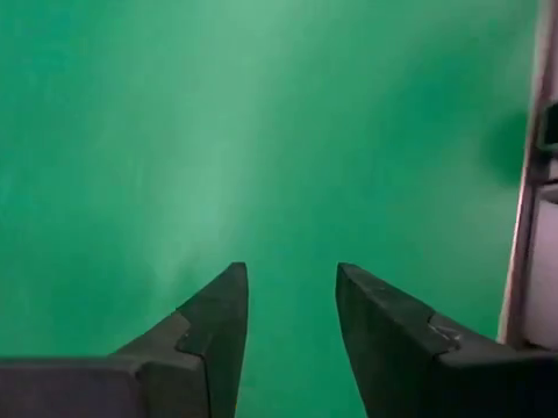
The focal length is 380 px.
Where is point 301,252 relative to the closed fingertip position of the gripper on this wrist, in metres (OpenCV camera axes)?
(0.010, 0.008, 0.133)

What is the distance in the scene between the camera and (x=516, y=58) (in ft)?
1.132

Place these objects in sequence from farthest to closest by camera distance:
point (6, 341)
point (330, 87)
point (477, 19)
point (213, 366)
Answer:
point (477, 19) > point (330, 87) > point (6, 341) > point (213, 366)

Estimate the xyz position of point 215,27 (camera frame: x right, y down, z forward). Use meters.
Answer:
(-0.041, -0.117, 0.241)

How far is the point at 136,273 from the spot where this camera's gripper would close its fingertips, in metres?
0.127

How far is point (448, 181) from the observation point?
0.971 feet

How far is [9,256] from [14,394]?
0.186 meters

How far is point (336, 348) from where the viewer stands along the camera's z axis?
0.797 feet

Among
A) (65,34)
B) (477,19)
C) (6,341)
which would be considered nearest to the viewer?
(6,341)

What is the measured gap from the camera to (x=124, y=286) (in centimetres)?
20.1

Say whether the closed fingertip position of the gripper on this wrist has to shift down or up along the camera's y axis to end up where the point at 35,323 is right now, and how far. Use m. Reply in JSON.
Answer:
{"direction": "down", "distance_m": 0.038}

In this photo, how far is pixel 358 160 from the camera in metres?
0.268

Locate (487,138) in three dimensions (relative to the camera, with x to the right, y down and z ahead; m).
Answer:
(0.171, -0.058, 0.318)

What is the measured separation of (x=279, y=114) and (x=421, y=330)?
202mm

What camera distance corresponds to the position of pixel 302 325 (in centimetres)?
23.7

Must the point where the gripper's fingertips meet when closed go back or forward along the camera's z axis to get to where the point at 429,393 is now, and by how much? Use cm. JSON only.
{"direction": "back", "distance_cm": 5.0}

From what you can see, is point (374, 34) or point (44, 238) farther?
point (374, 34)

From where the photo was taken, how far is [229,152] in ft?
0.766

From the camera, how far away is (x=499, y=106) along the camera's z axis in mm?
329

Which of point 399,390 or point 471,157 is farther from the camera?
point 471,157

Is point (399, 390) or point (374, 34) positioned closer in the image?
point (399, 390)

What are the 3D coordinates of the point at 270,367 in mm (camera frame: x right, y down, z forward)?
(-6, 96, 225)

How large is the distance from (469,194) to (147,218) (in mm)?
242

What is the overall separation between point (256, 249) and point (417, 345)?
17.3 centimetres

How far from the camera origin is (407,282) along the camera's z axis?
0.270m

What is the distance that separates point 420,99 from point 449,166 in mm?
57
